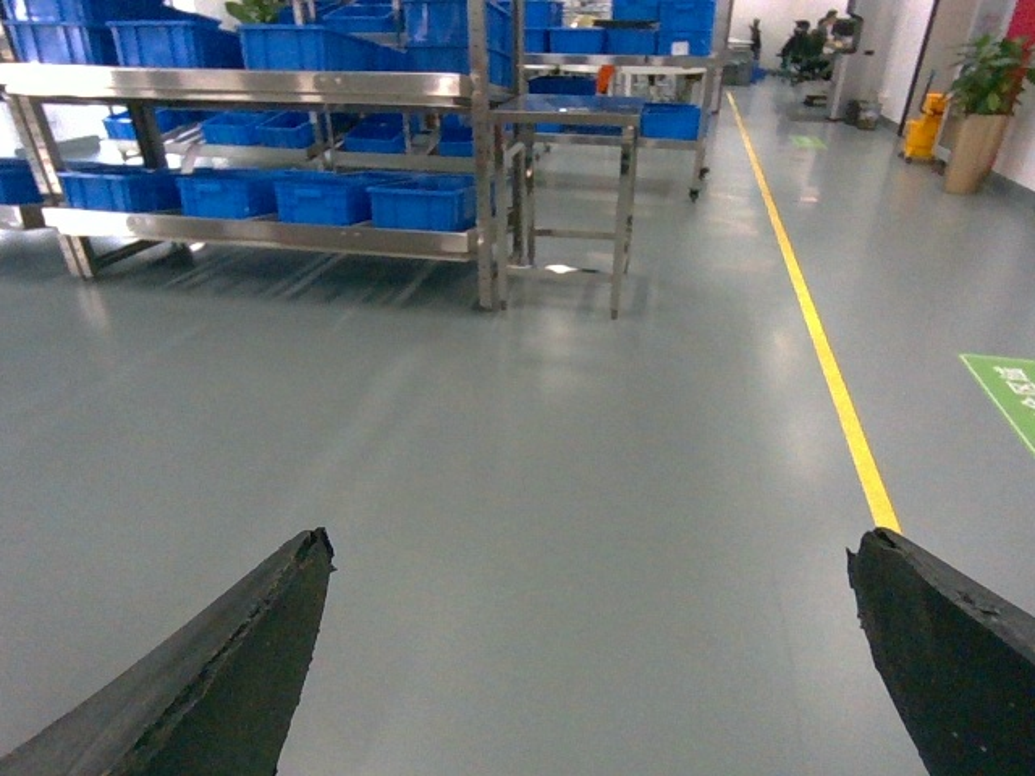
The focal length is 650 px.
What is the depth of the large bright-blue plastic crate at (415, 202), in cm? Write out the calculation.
Physical size ≈ 39.6 cm
Edge pixels: (372, 202), (476, 202)
Size in pixels = 476 - 372 = 104 px
Distance from the camera = focal length · physical size / size in pixels = 650 · 39.6 / 104 = 247.5 cm
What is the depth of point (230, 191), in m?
2.612
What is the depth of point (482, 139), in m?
2.302
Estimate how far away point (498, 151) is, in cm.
240.5
